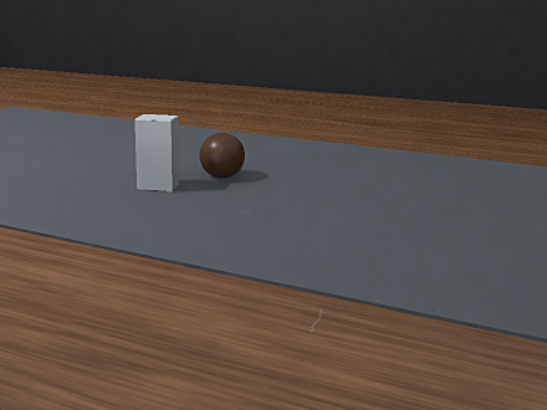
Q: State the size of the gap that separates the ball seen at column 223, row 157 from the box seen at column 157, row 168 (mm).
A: 23
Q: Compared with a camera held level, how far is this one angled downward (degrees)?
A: 19
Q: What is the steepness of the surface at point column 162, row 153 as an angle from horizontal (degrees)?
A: 90
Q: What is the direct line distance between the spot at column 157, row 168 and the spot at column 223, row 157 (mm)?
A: 58
